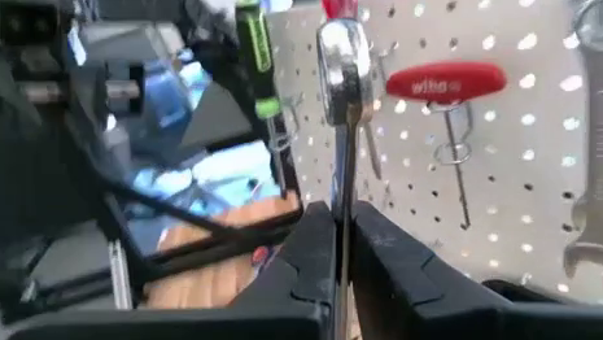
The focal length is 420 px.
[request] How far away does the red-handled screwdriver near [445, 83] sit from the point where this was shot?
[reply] 10.3 in
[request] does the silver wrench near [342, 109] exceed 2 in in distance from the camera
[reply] yes
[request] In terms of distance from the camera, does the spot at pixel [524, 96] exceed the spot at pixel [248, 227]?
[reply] no
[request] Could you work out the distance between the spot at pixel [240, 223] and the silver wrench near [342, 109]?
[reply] 32.6 in
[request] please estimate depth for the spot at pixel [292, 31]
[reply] 15.5 in
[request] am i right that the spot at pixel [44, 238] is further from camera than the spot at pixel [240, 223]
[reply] yes
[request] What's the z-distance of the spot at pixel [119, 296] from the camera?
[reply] 29.0 in
